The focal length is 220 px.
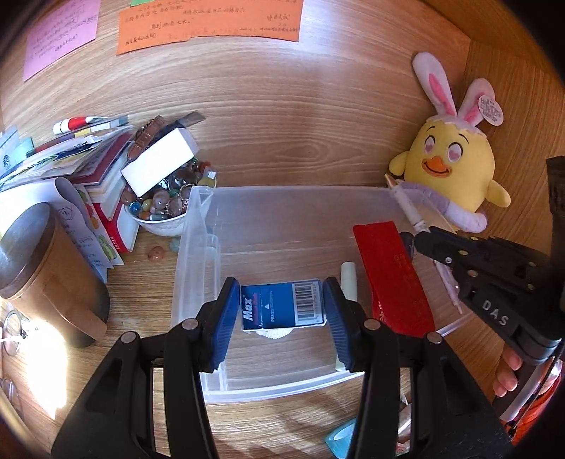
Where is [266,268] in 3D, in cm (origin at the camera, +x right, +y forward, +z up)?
(-1.7, 21.8, -4.0)

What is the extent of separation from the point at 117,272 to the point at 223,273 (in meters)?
0.129

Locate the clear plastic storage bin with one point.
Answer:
[198,246]

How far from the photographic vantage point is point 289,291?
10.5 centimetres

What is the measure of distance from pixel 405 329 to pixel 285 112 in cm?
26.8

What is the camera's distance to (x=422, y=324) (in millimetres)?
144

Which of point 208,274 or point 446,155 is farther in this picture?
point 446,155

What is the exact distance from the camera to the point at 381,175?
0.355 metres

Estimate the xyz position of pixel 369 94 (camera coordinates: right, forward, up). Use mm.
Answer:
(121, 245, 188)

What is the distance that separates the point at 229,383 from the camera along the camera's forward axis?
0.135 metres

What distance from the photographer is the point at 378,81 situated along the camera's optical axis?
0.230 meters

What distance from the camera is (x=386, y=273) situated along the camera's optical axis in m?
0.179

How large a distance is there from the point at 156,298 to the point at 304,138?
0.264m

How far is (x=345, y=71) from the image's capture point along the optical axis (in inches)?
8.53

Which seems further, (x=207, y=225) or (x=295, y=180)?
(x=295, y=180)

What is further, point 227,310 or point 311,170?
point 311,170

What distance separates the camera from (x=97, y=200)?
14.2 centimetres

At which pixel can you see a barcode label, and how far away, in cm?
(306, 302), 10.1 cm

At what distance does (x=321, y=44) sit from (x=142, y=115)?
230mm
